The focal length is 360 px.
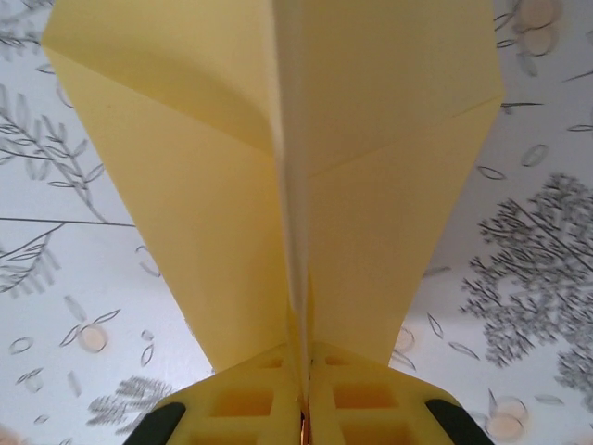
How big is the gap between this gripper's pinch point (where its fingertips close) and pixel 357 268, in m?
0.028

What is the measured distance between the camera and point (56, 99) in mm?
106

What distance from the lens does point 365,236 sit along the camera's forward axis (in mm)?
98

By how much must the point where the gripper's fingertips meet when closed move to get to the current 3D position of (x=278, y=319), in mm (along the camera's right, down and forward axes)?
(-7, -8, 8)

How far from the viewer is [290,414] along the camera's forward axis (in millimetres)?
59

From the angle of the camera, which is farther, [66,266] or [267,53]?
[66,266]

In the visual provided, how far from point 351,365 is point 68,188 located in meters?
0.098

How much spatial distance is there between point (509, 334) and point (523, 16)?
0.089 m

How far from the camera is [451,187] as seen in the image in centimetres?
10.0

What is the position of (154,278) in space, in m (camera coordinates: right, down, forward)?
(-0.045, 0.018, 0.113)

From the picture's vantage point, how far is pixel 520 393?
11.1 centimetres

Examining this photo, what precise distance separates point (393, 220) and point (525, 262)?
0.042m

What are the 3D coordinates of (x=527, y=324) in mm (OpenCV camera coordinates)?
(68, 31, 107)

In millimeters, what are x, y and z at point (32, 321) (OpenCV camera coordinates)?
(-88, 33, 118)

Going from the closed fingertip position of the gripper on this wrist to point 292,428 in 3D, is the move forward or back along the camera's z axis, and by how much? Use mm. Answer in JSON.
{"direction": "back", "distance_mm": 38}

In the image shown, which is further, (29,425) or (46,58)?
(29,425)

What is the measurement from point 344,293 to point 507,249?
4.9cm

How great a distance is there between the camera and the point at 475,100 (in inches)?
3.76

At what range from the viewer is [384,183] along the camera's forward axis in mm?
96

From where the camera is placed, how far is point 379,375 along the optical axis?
72mm

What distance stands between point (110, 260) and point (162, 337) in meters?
0.029

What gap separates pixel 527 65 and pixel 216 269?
102 mm

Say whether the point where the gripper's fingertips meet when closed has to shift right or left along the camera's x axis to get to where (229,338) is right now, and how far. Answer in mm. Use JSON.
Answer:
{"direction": "left", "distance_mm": 22}

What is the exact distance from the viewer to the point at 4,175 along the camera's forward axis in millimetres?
111
